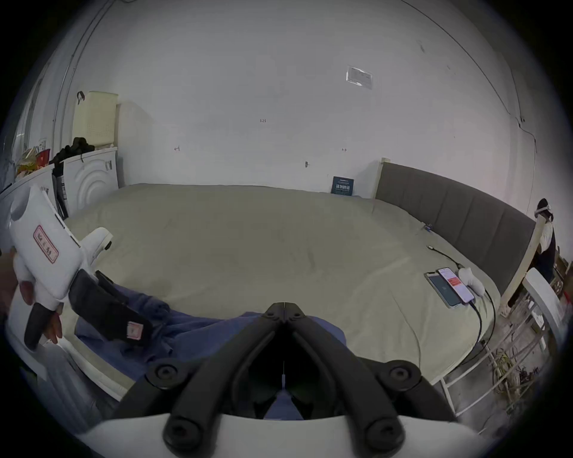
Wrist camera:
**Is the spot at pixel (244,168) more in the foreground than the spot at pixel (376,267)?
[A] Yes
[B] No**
[B]

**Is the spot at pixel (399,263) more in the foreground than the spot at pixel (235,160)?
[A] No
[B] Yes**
[B]

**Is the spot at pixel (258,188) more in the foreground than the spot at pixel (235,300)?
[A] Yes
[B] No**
[B]

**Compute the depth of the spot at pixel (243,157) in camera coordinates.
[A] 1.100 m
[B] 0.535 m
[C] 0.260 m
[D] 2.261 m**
[A]

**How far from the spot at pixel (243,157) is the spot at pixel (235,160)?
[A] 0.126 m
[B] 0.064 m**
[B]

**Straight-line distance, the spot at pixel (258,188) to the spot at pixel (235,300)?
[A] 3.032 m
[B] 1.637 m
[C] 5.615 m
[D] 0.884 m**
[D]

